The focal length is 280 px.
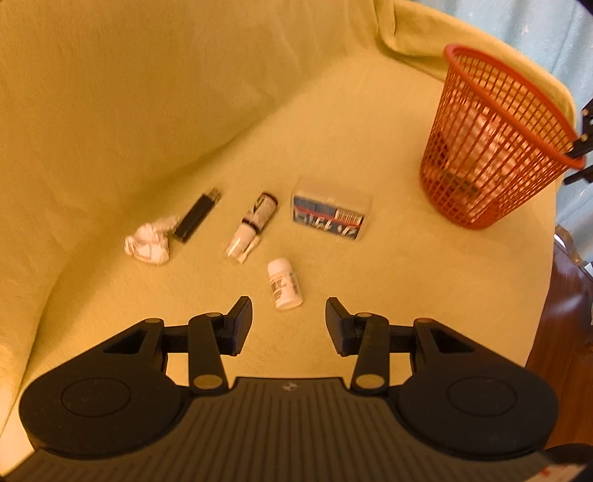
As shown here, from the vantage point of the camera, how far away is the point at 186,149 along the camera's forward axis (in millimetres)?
328

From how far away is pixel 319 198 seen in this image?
26.6cm

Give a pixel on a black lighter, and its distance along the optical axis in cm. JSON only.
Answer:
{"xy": [196, 217], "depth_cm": 33.0}

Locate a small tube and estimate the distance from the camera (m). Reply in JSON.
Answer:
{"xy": [254, 219], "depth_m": 0.305}

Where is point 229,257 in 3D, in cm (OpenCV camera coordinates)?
(-7.2, 1.9, 30.7)

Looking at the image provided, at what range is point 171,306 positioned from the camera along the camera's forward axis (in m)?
0.284

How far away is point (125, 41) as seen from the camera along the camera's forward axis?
172 mm

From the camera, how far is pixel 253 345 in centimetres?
26.5

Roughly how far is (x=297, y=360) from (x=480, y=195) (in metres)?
0.277

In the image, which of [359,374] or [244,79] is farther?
[244,79]

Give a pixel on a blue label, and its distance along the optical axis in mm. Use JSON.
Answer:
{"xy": [330, 215], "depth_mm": 283}

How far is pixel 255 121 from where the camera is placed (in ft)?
1.350

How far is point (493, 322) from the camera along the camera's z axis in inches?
10.92

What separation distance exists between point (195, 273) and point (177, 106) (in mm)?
193

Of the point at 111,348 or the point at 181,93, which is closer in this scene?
the point at 111,348

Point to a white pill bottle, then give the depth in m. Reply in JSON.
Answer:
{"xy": [284, 284], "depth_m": 0.270}

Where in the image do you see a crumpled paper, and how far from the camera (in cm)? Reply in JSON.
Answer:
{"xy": [150, 243], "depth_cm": 29.2}

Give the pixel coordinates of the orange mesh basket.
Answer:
[493,137]

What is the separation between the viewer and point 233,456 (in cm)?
4.0

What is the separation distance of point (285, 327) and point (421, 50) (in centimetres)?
67.6

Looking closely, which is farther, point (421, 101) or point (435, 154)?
point (421, 101)

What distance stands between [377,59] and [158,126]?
53.2 cm

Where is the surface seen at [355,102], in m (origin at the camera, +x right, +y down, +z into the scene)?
(0.108, -0.246, 0.453)
